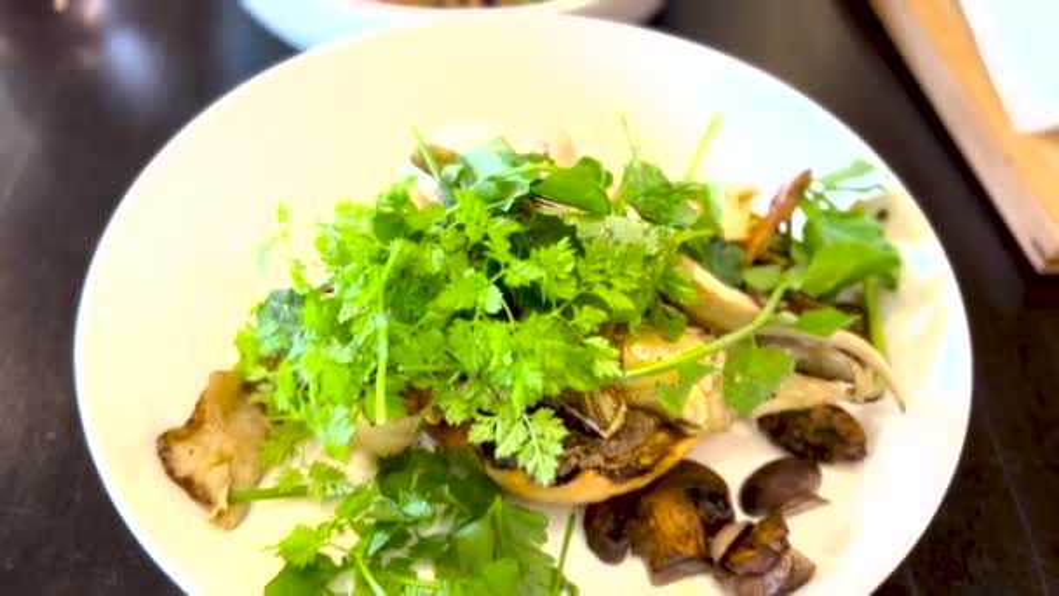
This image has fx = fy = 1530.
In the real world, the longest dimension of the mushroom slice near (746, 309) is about 2.8 in.
